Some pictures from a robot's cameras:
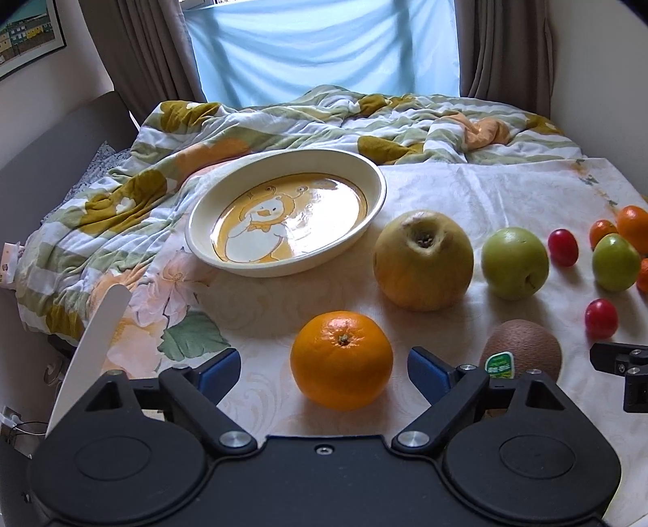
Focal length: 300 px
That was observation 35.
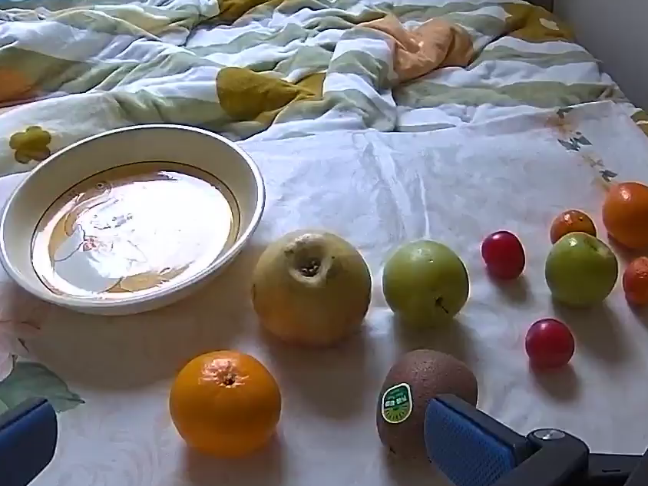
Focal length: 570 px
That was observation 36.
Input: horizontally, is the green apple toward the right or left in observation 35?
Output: right
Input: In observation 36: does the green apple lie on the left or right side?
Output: right
